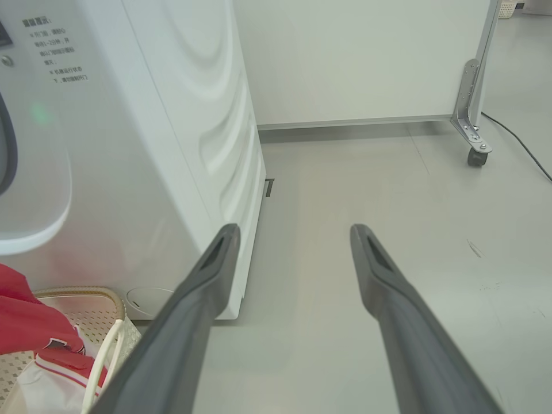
The spot at pixel (512, 25) or the washing machine at (175, 143), farther from camera? the spot at pixel (512, 25)
From this vantage point, how far off is the spot at pixel (181, 161)? Measure in cm. Roughly is fine. 31cm
Is the distance from the camera to the spot at pixel (248, 299) smaller than the distance from the camera to the spot at pixel (48, 27)? no
Relative to the camera, is the spot at pixel (37, 371) nearer than the spot at pixel (500, 92)? yes
How far is the washing machine at (175, 143) located from the spot at pixel (512, 25)? Measure in cm. Roughly is fine. 260cm
From where this photo was taken, how far away is the spot at pixel (423, 110)? Measure in cm. Roughly is fine. 82cm
